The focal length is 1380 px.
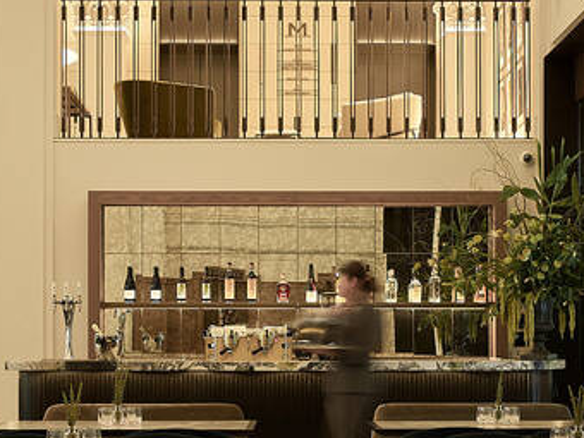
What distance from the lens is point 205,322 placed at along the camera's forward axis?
10.9 metres

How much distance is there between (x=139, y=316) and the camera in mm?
10833

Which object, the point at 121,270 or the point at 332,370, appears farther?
the point at 121,270

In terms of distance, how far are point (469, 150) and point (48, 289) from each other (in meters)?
3.41

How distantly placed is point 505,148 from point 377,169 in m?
1.00

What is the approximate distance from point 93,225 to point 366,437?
3343 millimetres

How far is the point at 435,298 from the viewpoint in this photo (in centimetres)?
1102

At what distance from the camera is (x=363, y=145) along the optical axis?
1074 cm

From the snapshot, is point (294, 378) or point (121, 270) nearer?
point (294, 378)

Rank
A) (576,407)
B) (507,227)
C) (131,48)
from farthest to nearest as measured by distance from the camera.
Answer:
1. (131,48)
2. (507,227)
3. (576,407)

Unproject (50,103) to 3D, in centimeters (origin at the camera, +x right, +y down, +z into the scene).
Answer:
(-185, -88, 1050)

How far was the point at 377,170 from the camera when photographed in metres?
10.8

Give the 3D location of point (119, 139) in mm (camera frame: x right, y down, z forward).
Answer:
(-1342, -615, 10688)

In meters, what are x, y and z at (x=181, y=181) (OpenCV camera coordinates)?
(-0.86, -0.29, 10.69)

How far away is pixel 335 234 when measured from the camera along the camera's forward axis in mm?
11298

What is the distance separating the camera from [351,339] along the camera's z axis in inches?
306

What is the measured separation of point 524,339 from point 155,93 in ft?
12.2

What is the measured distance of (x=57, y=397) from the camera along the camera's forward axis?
8.28m

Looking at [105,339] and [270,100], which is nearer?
[105,339]

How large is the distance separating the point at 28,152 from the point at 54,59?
74cm

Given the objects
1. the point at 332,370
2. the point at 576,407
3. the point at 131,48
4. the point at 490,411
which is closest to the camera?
the point at 576,407

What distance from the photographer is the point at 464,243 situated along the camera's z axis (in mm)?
10139

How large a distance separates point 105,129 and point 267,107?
186cm
